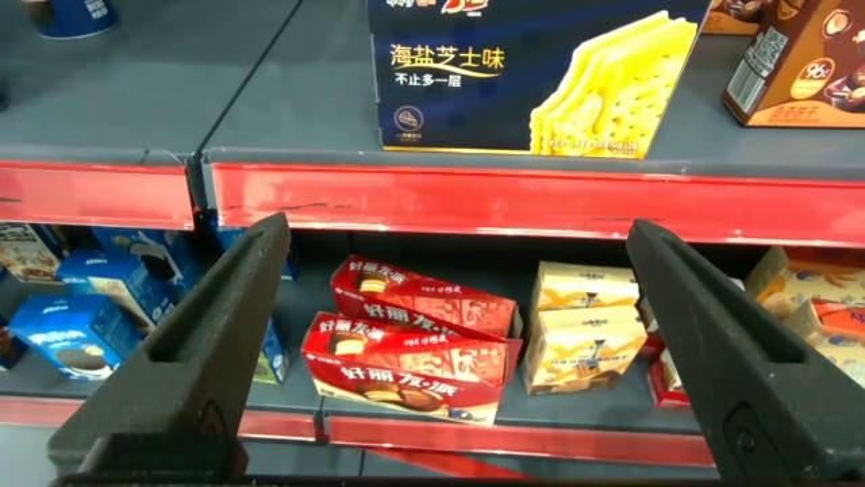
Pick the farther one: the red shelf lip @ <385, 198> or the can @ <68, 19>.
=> can
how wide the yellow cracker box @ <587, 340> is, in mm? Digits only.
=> 134
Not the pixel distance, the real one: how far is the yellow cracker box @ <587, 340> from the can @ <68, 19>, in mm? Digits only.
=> 598
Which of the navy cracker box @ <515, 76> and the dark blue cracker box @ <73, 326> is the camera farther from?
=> dark blue cracker box
